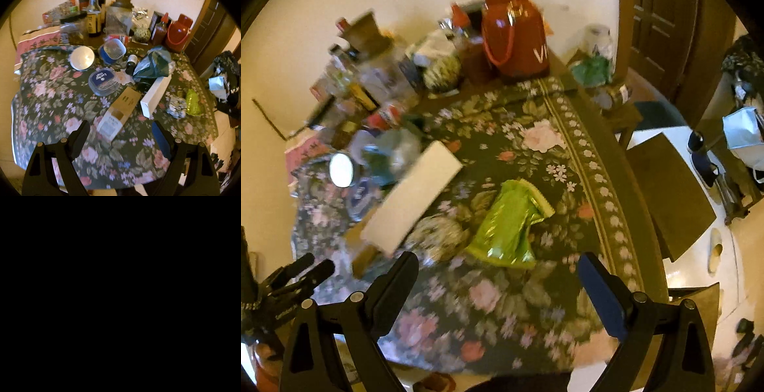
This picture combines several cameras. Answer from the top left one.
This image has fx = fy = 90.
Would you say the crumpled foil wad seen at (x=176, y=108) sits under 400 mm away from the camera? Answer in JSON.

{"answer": true}

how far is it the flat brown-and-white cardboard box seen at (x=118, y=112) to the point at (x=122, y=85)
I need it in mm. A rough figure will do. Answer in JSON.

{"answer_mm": 88}

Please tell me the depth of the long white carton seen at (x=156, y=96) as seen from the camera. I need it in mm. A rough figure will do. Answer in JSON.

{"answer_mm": 191}

